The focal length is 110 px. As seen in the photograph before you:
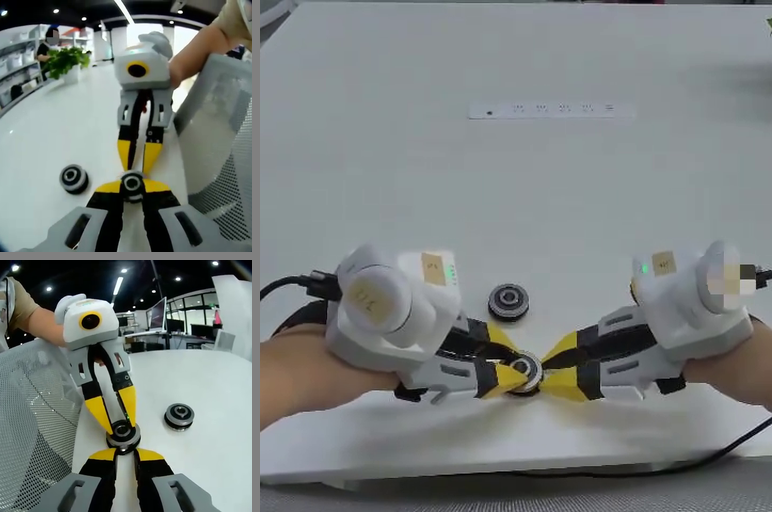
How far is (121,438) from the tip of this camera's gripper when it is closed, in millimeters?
15

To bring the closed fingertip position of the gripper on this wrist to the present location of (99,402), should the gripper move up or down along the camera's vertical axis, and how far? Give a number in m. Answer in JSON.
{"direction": "up", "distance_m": 0.052}

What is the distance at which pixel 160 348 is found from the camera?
6.804 ft

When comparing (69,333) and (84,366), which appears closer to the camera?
(69,333)

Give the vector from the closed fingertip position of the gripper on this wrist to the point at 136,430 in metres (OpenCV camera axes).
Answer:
(0.008, -0.016, 0.004)

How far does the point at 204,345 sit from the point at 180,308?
243.9 cm

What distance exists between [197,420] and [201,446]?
0.158 ft

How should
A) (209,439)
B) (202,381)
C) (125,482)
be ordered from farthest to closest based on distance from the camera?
(202,381)
(209,439)
(125,482)

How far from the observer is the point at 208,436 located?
11.1 centimetres

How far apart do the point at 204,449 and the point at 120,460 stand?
10.6cm

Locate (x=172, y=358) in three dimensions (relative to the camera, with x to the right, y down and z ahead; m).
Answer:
(0.199, -0.121, 0.440)

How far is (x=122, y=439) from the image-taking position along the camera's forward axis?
116 millimetres

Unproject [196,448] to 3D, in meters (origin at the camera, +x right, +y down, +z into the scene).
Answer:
(0.088, 0.076, 0.101)

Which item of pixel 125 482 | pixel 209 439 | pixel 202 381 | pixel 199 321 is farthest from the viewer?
pixel 199 321

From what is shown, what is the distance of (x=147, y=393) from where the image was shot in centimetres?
22.6

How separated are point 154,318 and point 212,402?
785 mm

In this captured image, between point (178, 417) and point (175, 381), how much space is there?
0.145m

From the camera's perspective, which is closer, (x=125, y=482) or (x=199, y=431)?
(x=125, y=482)

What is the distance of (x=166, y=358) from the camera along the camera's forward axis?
43.4 cm

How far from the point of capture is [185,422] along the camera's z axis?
123mm

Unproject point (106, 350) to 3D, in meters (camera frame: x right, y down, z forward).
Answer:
(-0.025, -0.046, 0.138)

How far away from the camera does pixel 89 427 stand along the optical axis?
15.9 centimetres

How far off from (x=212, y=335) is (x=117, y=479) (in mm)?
2762

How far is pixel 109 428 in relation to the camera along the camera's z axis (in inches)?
4.68

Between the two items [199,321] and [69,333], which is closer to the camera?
[69,333]

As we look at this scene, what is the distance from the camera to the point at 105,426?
0.388ft

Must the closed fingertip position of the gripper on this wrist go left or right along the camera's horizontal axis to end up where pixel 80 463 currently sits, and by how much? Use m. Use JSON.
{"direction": "left", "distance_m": 0.061}
